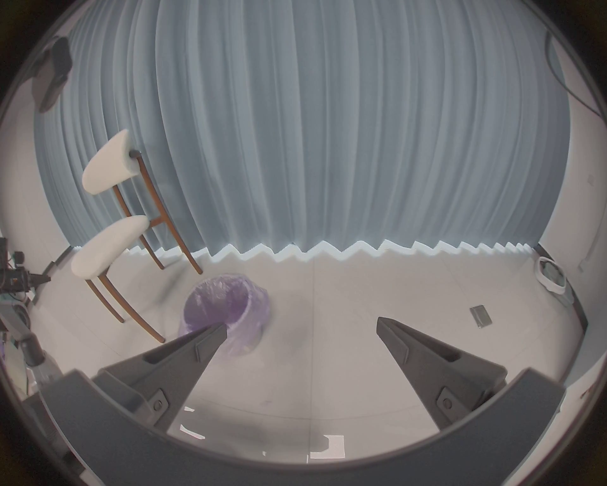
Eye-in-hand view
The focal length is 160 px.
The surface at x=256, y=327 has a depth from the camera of 42.2 cm.
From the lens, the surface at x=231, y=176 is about 66.8 cm away.
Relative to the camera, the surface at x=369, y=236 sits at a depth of 80.4 cm.
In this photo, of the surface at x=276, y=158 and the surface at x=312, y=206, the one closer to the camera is the surface at x=276, y=158.
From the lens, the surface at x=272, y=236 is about 82.9 cm away.
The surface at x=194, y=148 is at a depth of 61.3 cm.
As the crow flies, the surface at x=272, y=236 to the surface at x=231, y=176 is 34.9 cm.
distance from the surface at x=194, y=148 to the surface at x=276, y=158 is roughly 40.8 cm
